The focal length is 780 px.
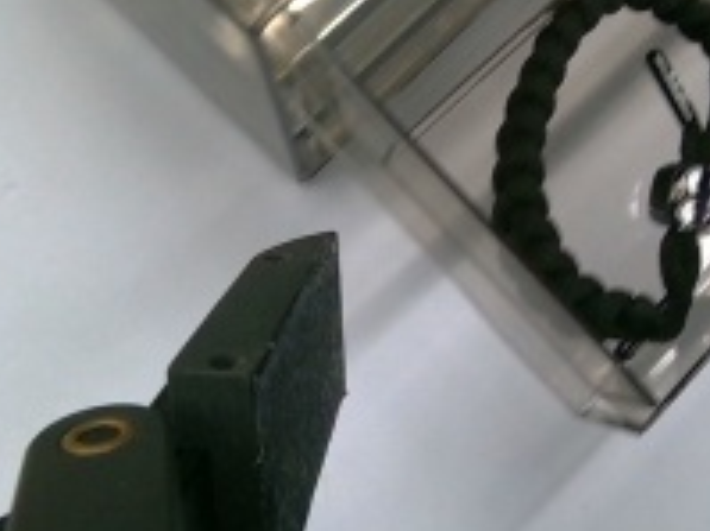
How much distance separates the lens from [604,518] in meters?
0.215

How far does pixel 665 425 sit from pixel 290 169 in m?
0.132

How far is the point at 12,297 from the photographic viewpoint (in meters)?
0.225

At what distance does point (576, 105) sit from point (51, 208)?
15.1cm

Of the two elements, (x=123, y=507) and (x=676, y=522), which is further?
(x=676, y=522)

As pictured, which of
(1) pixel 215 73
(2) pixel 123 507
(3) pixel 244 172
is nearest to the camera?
(2) pixel 123 507

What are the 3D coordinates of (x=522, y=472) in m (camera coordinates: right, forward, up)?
(0.048, 0.217, -0.060)

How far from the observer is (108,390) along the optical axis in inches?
8.73

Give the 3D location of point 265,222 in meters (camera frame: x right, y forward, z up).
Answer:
(-0.024, 0.227, 0.012)

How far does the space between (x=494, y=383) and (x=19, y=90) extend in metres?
0.157

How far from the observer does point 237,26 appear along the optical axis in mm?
129

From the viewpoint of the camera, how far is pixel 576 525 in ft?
0.705

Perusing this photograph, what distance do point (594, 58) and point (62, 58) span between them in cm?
15.2

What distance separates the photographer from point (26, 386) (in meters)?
0.222

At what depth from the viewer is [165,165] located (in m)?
0.230

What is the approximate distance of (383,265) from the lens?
226 millimetres

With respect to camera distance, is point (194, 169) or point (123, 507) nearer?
point (123, 507)
